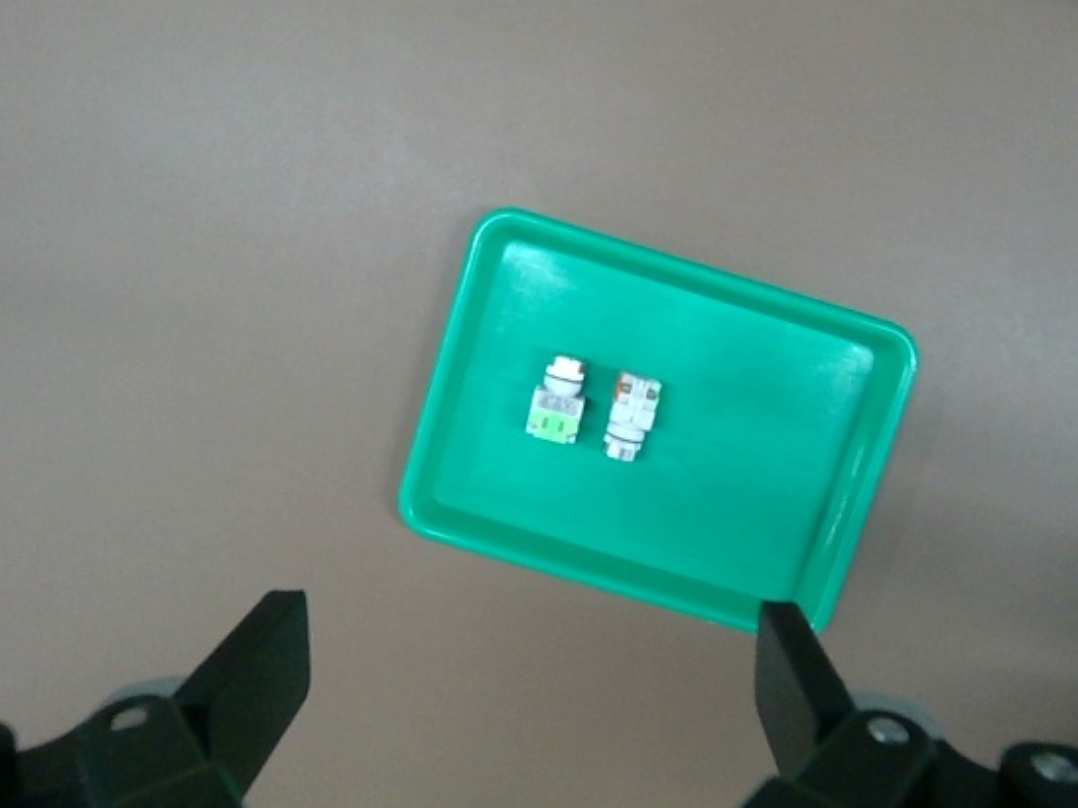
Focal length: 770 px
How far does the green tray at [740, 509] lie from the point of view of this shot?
0.594m.

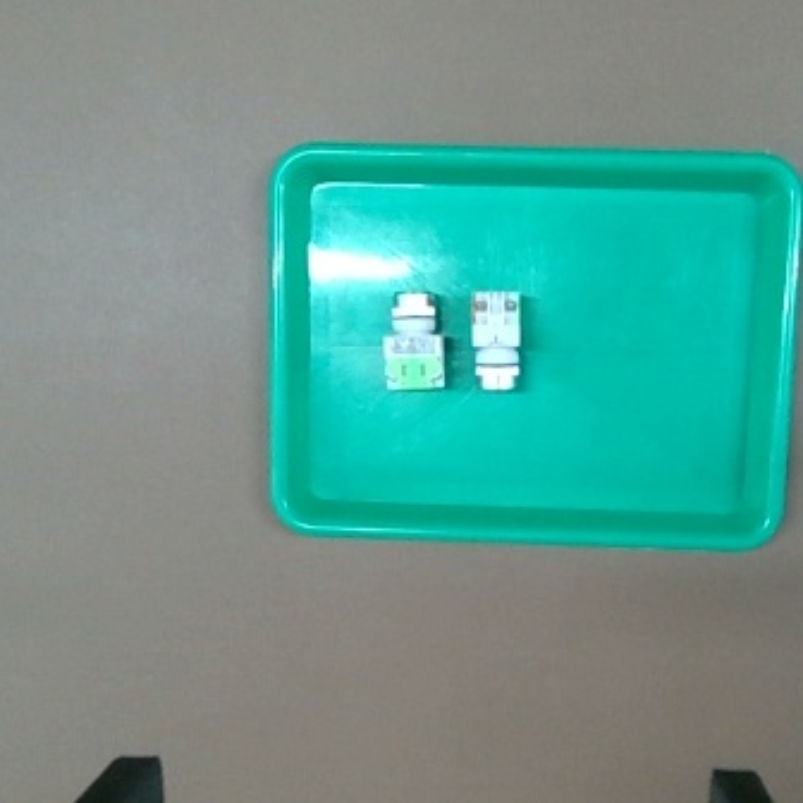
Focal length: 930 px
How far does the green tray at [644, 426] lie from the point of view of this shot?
0.625m.

